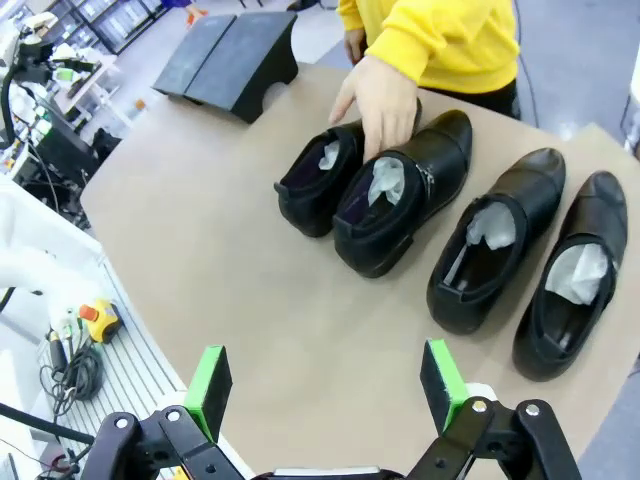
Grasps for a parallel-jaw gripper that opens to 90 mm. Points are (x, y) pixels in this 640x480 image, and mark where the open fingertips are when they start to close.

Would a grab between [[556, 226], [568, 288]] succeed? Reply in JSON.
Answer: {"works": true}

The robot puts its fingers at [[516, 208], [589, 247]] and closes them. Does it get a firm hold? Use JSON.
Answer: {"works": false, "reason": "finger_hits_object"}

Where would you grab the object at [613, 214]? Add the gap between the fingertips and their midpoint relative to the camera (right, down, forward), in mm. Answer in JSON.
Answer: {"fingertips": [[543, 256], [603, 318]], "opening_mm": 89, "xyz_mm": [244, 38, 287]}

